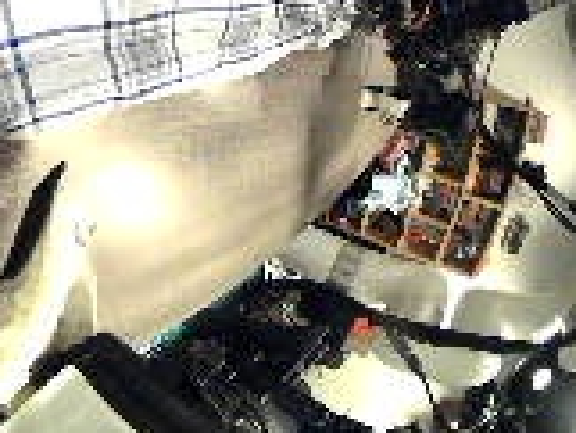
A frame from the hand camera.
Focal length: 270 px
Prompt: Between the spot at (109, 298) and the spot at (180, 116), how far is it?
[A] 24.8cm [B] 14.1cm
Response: B

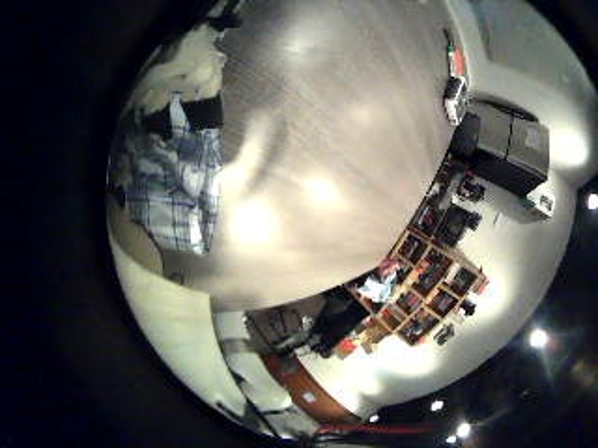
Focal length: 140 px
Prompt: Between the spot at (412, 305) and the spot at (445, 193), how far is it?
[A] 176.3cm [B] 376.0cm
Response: A

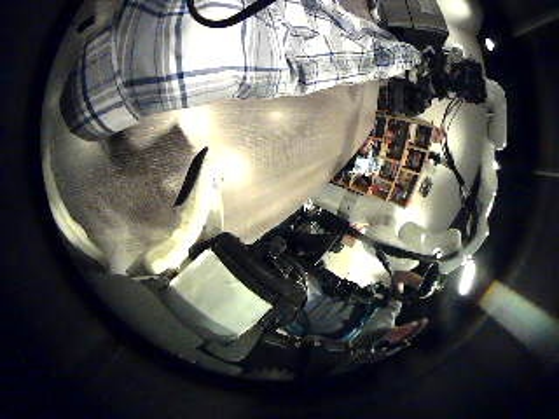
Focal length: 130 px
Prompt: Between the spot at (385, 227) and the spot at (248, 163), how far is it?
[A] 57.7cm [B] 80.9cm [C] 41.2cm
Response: C

